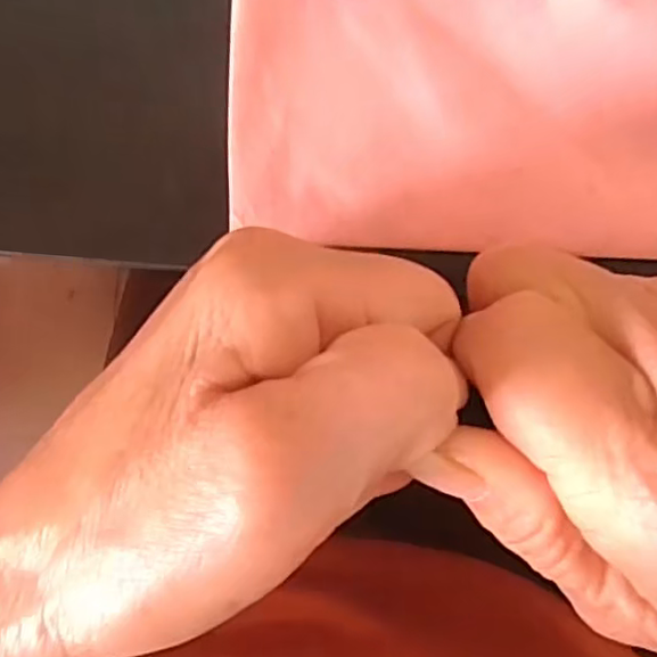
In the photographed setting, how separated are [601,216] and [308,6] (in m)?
0.094

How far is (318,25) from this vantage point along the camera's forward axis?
0.604 feet

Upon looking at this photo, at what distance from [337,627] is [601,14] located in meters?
0.228

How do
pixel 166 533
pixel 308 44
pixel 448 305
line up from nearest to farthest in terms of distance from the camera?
1. pixel 166 533
2. pixel 448 305
3. pixel 308 44

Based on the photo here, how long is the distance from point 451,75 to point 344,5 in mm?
34

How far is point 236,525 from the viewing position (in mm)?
104

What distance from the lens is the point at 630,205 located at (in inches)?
7.57

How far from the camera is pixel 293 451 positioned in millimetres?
104

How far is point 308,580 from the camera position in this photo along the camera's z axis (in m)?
0.290

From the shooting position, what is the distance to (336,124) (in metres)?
0.186

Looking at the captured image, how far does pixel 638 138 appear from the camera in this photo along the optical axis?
0.627ft

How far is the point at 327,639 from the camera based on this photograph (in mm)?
277

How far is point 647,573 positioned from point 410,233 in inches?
3.76

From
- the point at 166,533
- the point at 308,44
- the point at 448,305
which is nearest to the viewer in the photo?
the point at 166,533

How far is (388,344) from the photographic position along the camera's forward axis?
114 mm

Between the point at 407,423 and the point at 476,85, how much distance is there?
0.115 metres

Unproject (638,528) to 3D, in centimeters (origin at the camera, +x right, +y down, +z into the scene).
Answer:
(5.2, 3.4, 12.5)

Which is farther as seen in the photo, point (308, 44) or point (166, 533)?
point (308, 44)

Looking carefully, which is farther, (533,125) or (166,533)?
(533,125)

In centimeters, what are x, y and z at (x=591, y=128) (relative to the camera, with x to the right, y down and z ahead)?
(6.8, -5.3, 19.1)

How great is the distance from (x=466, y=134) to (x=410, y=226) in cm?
2.8

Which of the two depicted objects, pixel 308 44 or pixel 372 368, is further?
pixel 308 44

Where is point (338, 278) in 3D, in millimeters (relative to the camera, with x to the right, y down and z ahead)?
(2, -9, 129)
